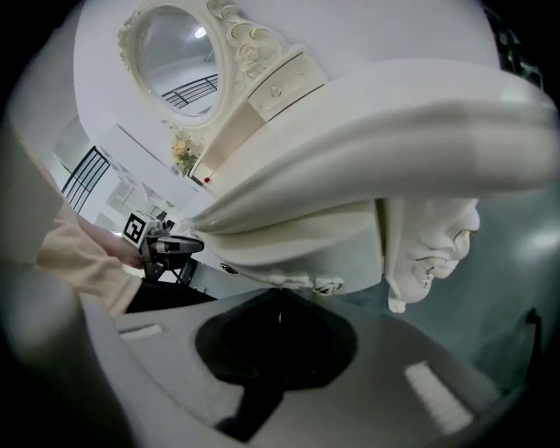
[request] If I'm looking through this camera, how far away is the surface at (x=173, y=127)? Answer in a sentence.
[reply] It's roughly 48.0 cm from the lens.
[request] From where this photo was taken, how far away is the surface at (x=252, y=117)? Tell me briefly.
[reply] Maybe 31.0 cm.
[request] What's the as-the-crow-flies distance from the surface at (x=173, y=127) to the surface at (x=239, y=120)? Tell me briefly.
[reply] About 50.3 cm.
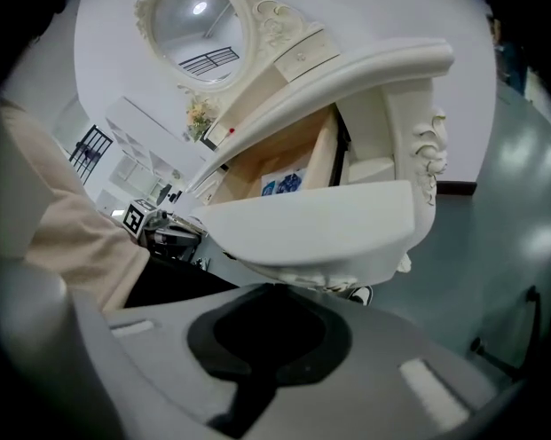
[request] If I'm looking through this camera, how far away is the surface at (x=196, y=251)? Answer in a sentence.
[reply] It's roughly 208.9 cm from the lens.
[request] From where this photo was taken, how far away is the surface at (x=234, y=273)? Tell me briefly.
[reply] Maybe 125.4 cm.
[request] What's the as-the-crow-flies distance from the surface at (x=196, y=251) to the surface at (x=234, y=273)? Tell me briefly.
[reply] About 126.7 cm.
